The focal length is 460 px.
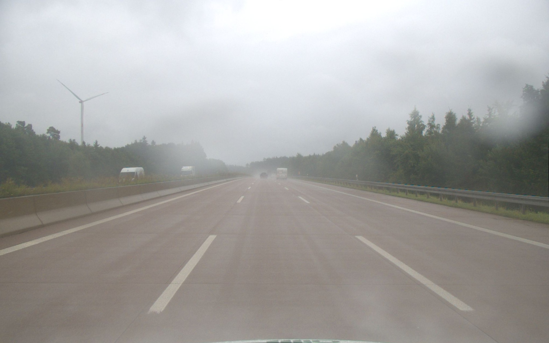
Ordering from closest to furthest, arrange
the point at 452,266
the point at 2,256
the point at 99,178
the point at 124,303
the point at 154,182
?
the point at 124,303 → the point at 452,266 → the point at 2,256 → the point at 99,178 → the point at 154,182

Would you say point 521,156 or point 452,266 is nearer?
point 452,266

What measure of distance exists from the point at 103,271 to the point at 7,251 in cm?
285

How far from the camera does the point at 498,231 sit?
1229 cm

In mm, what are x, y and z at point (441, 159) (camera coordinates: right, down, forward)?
(22736, -1274, 64741)

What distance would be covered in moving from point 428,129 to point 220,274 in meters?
75.2

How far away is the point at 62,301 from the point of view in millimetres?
5407

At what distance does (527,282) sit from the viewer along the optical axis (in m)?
6.66

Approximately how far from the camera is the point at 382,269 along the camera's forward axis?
284 inches

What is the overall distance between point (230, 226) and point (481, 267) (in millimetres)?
6829

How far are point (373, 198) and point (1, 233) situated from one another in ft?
65.5

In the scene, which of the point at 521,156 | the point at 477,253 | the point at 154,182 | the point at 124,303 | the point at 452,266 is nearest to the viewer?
the point at 124,303

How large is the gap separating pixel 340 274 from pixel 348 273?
112 millimetres

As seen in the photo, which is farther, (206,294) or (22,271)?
(22,271)

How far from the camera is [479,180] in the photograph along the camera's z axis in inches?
2251

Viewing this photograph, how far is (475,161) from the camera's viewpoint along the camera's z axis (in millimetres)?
57398

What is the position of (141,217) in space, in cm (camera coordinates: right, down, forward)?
(-443, 151, 1490)

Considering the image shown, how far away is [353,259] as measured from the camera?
8.06 meters

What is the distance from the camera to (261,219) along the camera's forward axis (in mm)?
14640

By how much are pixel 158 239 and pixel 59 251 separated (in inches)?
89.8

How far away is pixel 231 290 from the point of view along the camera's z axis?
6.01 metres

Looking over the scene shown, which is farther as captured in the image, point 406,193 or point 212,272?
point 406,193

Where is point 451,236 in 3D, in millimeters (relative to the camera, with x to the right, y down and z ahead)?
(4191, 1562, 11193)
